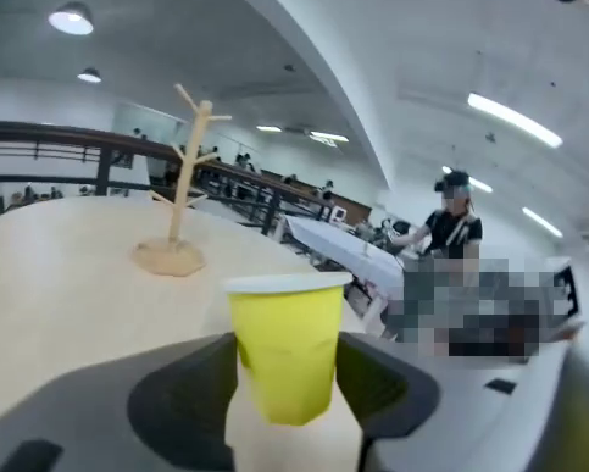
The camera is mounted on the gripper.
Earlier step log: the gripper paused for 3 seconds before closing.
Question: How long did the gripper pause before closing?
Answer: 3 seconds

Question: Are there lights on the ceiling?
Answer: Yes, there are several lights on the ceiling.

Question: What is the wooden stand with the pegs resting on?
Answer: The wooden stand is on a pale, light-coloured tabletop.

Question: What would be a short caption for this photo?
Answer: Robot gripper at work in a workshop

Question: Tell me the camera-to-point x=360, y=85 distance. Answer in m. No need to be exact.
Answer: Roughly 1.8 m.

